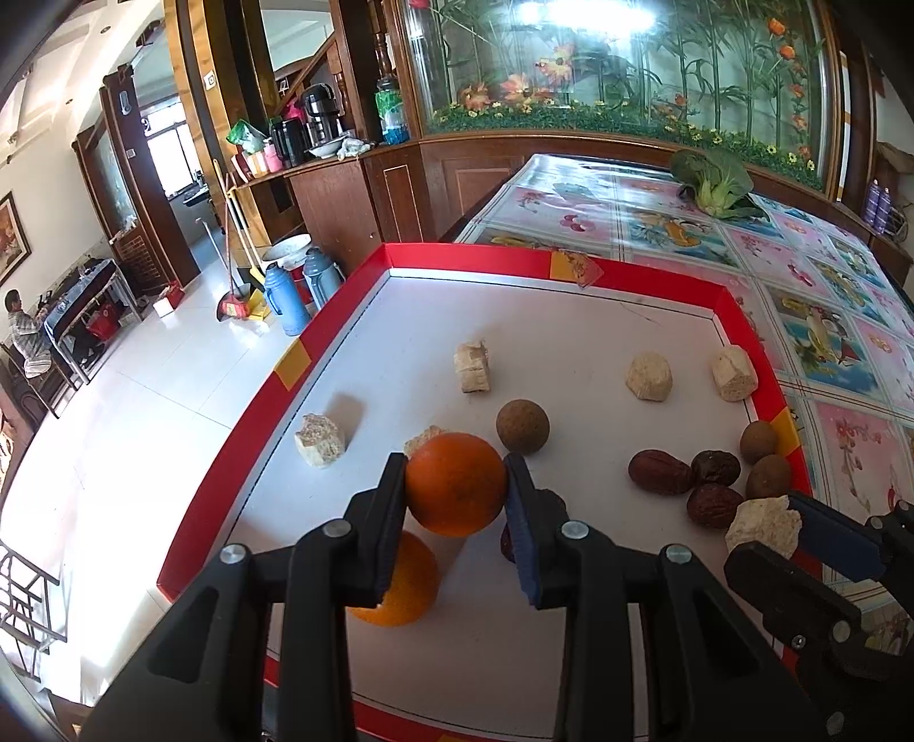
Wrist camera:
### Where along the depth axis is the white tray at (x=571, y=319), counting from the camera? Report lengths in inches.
Somewhere near 8.2 inches.

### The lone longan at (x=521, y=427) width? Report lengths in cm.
Best guess: 2.3 centimeters.

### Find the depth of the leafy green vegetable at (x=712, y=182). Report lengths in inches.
That's 12.3 inches.

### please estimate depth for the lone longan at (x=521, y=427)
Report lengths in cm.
Maybe 13.5 centimeters.

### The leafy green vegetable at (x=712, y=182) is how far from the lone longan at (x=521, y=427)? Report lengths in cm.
Somewhere around 45.1 centimeters.

